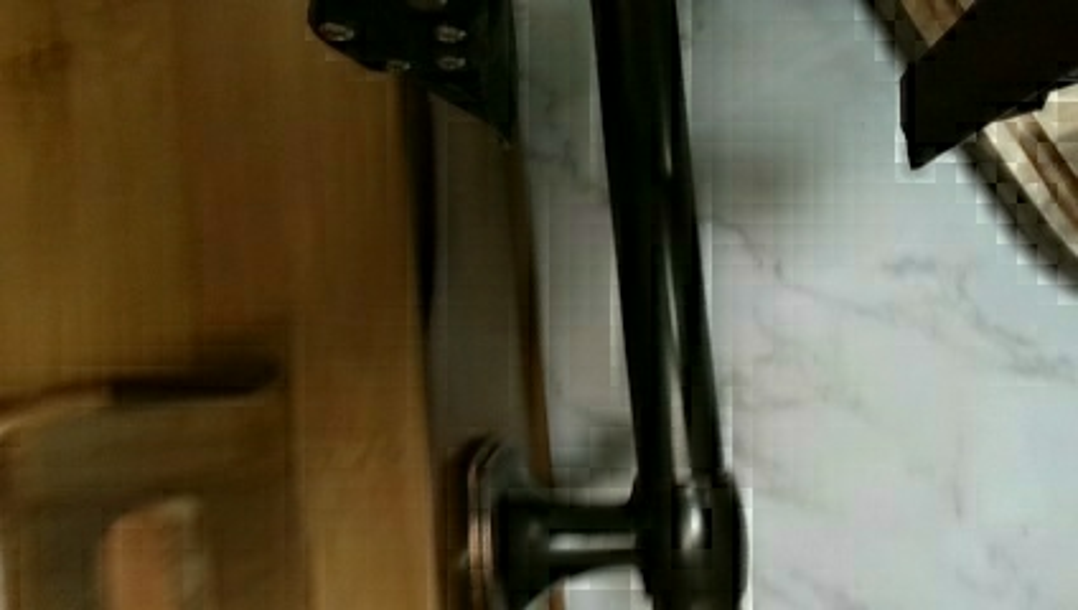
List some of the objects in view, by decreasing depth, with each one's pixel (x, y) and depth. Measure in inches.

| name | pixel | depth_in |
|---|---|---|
| black metal door handle | [682, 524] | 7.2 |
| wooden cabinet door | [184, 184] | 6.5 |

